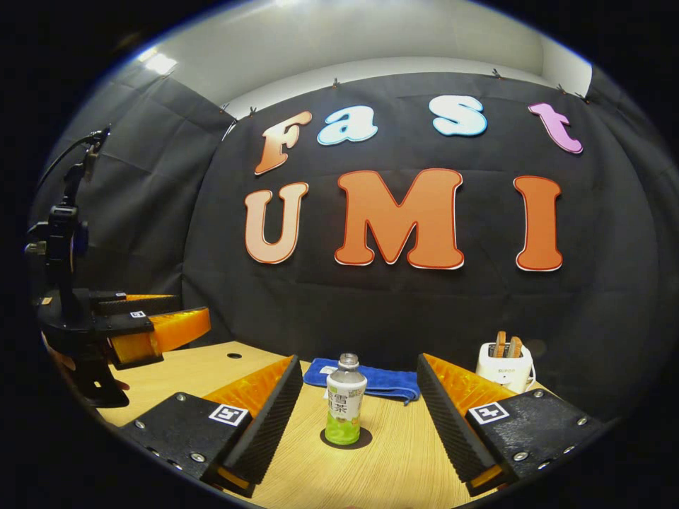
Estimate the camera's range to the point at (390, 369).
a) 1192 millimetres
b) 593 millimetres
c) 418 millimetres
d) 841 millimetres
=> b)
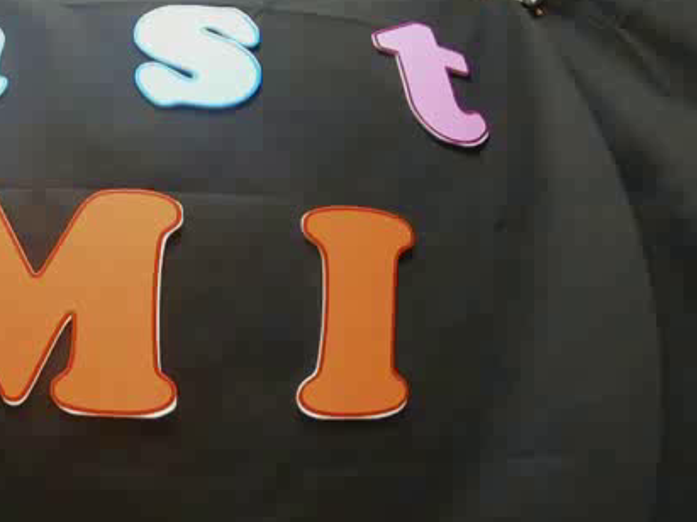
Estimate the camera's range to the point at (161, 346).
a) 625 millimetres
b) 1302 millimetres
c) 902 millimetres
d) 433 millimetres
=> a)
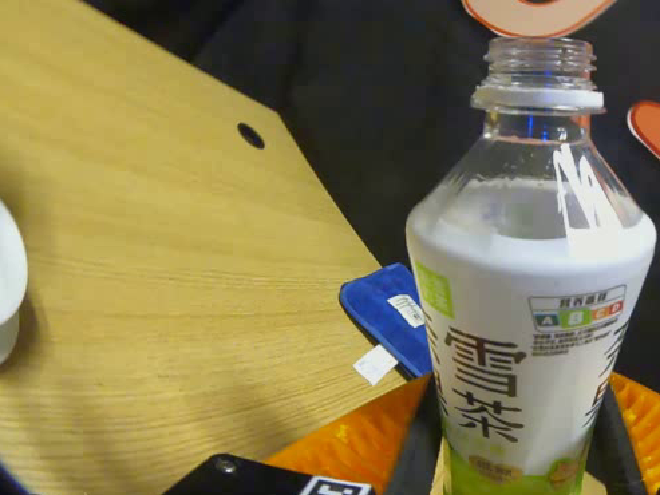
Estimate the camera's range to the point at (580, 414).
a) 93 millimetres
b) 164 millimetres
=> a)
